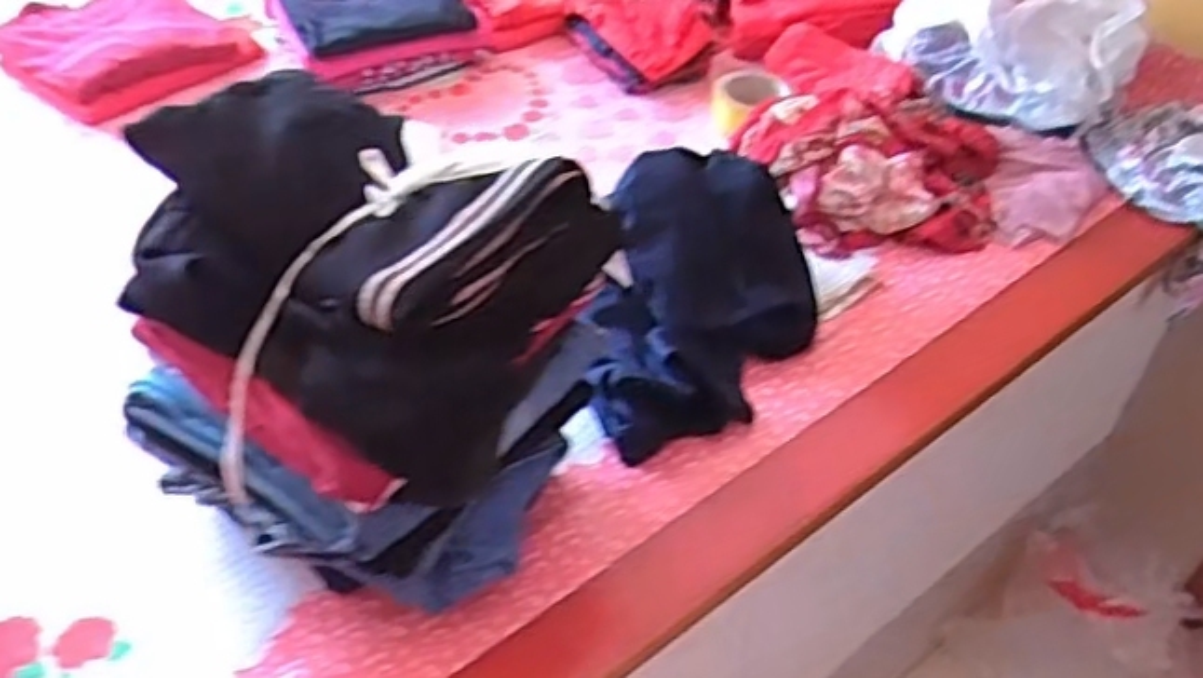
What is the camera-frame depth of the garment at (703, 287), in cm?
96.9
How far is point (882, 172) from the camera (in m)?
1.119
